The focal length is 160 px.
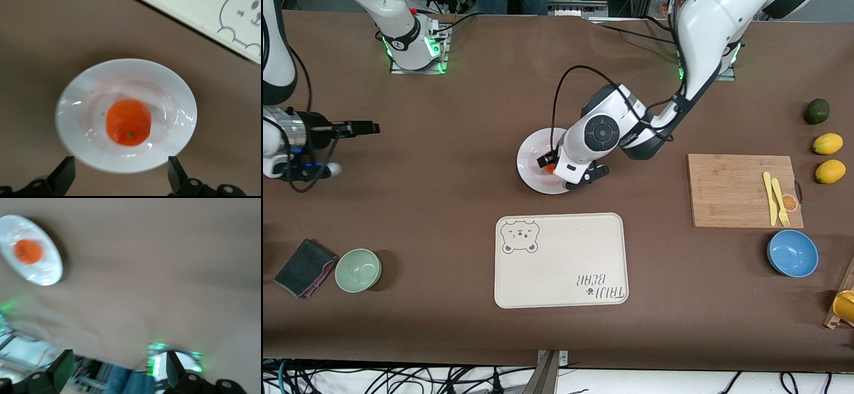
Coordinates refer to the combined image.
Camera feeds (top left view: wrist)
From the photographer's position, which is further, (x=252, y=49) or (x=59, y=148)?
(x=59, y=148)

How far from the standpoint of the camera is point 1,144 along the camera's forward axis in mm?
298

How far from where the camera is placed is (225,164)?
0.367 metres

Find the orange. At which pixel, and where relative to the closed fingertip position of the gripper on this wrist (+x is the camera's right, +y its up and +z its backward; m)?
[128,122], offset (0.006, 0.029, -0.065)

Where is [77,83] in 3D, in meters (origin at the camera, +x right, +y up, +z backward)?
(-0.076, 0.022, -0.223)

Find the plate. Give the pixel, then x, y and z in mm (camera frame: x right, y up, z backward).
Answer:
(81, 89), at (-75, 15, -235)

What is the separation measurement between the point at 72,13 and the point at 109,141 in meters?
0.216

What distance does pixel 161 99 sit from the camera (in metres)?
0.263

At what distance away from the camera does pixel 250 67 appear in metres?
0.261

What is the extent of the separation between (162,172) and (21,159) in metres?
0.301

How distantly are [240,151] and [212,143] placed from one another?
0.085 metres

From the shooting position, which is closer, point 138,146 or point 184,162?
point 138,146

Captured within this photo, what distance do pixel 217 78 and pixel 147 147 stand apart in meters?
0.174

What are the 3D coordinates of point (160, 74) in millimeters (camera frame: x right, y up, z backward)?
(41, 37, -229)

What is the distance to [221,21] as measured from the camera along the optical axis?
21.7cm

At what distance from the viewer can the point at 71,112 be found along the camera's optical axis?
0.254m

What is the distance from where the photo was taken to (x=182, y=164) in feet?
1.186

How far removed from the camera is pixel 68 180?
137 millimetres

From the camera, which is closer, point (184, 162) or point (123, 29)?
point (123, 29)
